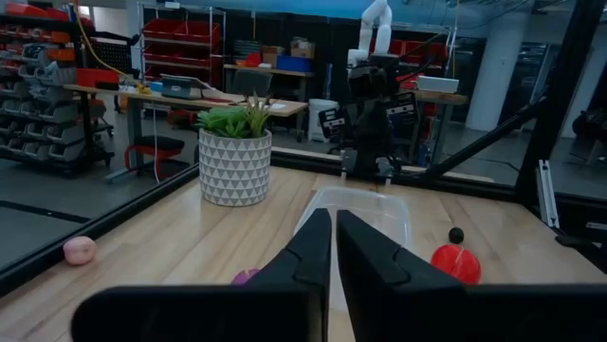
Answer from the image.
> Quick check: is the tupperware tub at (382, 209) on the right side of the gripper? Return a boolean.
True
> Using the small pink ball at (79, 247) as the anchor, say whether the tupperware tub at (382, 209) is right or left of it in the image.
Right
